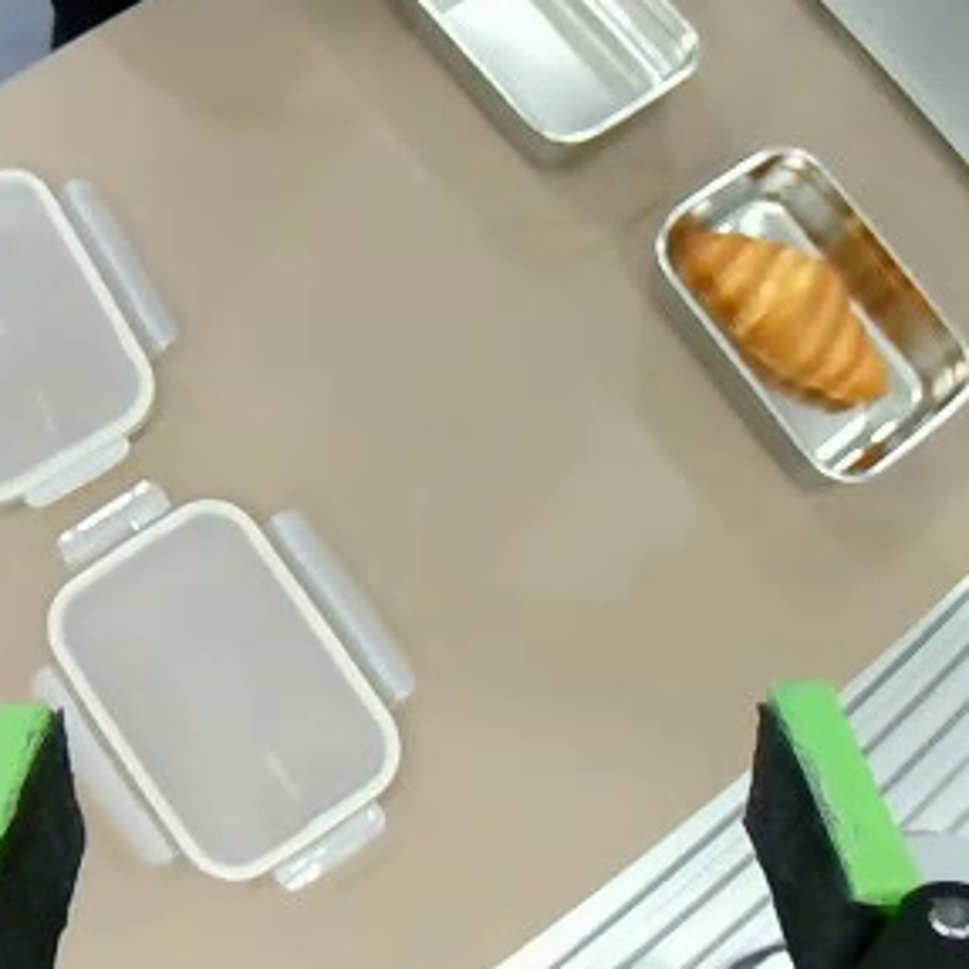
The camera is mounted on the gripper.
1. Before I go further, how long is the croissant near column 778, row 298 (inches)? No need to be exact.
5 in
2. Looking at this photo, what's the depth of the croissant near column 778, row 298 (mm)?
675 mm
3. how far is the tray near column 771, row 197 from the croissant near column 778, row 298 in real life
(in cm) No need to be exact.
8 cm
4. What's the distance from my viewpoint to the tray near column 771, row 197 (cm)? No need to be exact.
72 cm
